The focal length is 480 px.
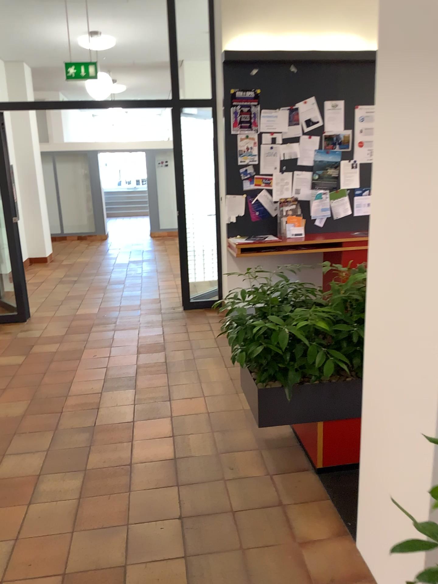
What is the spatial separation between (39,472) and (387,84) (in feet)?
8.37

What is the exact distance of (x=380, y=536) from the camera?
1863mm

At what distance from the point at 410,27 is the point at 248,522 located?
2.09 metres

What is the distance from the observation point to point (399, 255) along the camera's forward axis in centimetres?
156

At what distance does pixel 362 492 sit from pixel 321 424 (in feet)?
2.10

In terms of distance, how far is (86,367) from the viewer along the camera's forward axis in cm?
412

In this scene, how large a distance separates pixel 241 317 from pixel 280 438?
0.93 meters

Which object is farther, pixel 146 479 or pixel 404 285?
pixel 146 479

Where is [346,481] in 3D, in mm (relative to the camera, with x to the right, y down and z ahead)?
(664, 1010, 2498)

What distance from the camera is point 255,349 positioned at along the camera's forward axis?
7.85 feet

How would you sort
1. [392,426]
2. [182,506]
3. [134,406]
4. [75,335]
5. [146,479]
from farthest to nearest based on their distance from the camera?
[75,335] > [134,406] > [146,479] > [182,506] > [392,426]

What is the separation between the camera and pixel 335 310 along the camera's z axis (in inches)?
97.4

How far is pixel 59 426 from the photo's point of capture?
10.4ft

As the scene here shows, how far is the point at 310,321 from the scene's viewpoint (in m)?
2.35

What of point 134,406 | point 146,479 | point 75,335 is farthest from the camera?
point 75,335

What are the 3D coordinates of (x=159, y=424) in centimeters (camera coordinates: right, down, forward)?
(-38, 91, 317)

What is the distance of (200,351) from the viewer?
446cm

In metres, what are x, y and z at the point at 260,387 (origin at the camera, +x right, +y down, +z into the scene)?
(0.22, 0.52, 2.48)

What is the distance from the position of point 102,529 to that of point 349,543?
43.9 inches

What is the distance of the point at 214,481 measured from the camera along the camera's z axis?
8.42ft

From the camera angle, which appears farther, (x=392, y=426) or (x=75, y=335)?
(x=75, y=335)

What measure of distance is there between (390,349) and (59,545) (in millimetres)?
1680
